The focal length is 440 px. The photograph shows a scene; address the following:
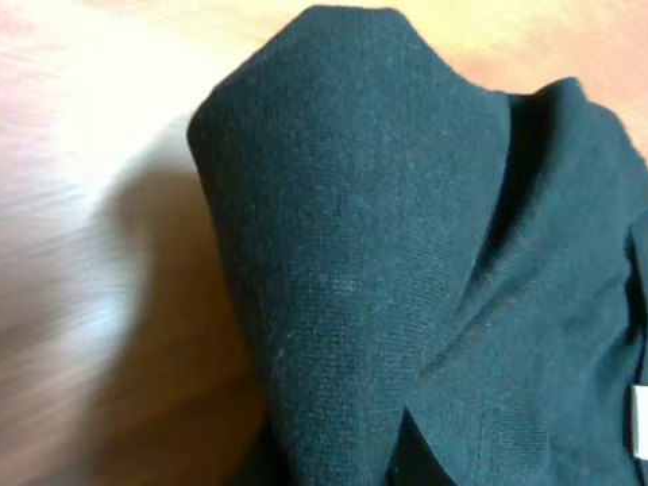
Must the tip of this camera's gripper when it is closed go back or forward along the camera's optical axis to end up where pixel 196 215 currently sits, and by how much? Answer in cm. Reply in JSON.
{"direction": "forward", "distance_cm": 6.0}

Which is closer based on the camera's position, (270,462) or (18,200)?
(270,462)

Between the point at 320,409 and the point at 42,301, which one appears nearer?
the point at 320,409

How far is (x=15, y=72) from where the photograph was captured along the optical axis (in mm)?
136

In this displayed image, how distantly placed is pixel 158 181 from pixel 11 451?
89 mm

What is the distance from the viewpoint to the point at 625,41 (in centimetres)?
30.2

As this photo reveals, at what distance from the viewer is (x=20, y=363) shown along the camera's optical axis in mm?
128

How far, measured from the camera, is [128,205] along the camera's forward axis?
0.479ft

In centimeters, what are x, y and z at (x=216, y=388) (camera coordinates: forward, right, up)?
(15.1, -3.7, -5.0)

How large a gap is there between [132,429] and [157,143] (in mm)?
93

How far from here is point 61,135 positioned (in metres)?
0.140

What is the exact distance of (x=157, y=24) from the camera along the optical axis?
156mm

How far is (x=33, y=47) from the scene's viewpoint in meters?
0.139

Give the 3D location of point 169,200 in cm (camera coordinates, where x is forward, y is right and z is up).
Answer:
(15.2, -5.3, 1.4)

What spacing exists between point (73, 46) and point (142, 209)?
56 mm

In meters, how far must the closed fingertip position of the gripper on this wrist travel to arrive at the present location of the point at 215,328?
0.071

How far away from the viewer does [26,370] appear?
129mm

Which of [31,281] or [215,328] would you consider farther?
[215,328]

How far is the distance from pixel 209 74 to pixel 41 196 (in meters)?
0.070

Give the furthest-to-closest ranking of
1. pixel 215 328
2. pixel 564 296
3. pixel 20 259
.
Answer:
pixel 564 296 > pixel 215 328 > pixel 20 259

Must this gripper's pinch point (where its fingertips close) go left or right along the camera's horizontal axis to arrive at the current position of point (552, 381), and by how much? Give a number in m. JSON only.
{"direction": "right", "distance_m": 0.119}

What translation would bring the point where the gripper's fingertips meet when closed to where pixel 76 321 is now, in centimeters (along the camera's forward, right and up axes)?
(4.0, -7.8, 1.0)

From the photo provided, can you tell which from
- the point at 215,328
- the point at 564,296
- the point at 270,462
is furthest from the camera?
the point at 564,296

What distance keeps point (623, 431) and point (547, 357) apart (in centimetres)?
8.6

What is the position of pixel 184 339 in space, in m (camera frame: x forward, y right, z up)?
(0.149, -0.047, -0.032)

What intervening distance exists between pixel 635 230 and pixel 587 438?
138 mm

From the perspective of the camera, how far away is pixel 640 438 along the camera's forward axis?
0.257 meters
